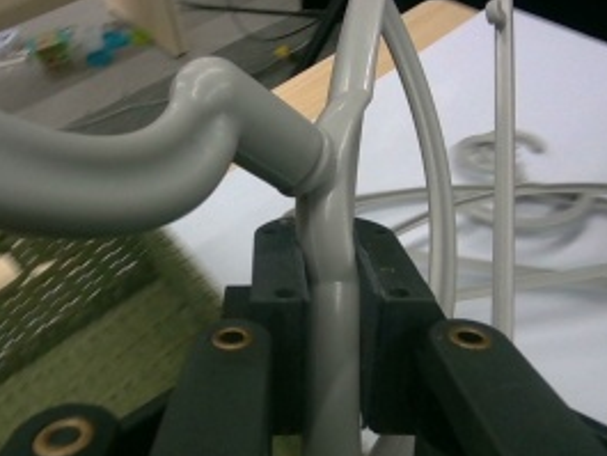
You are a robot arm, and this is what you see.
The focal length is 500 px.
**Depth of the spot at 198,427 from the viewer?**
That's 55 mm.

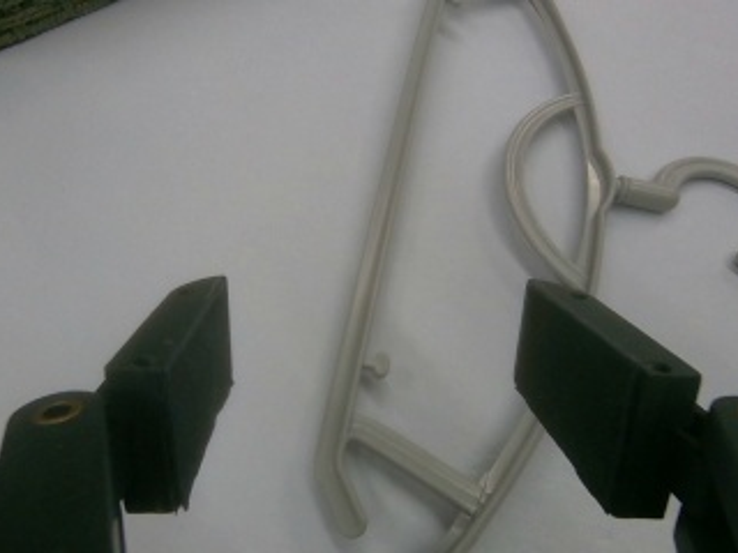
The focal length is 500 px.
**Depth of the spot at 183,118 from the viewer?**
That's 266 mm.

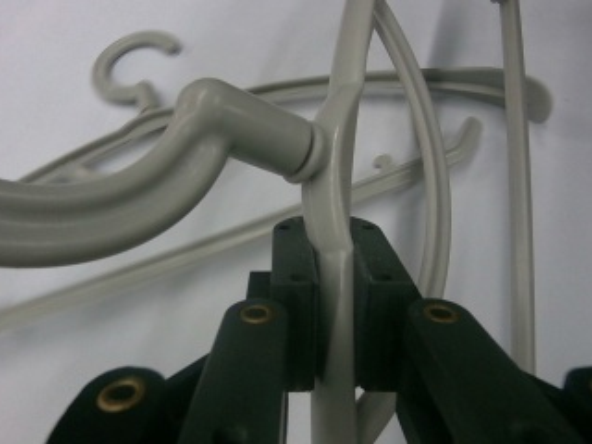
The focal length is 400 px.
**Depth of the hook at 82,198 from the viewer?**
That's 65 mm.

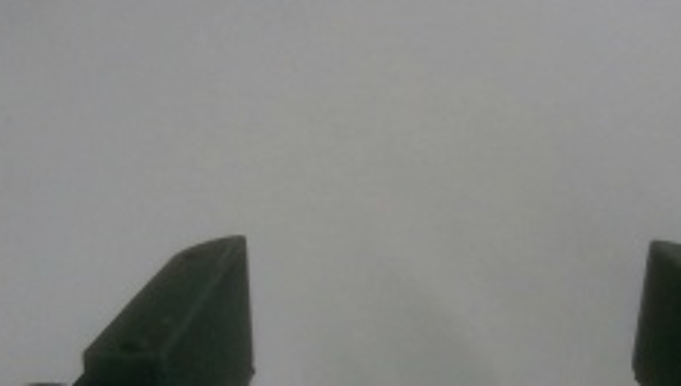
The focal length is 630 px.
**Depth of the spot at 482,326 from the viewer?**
That's 186 mm.

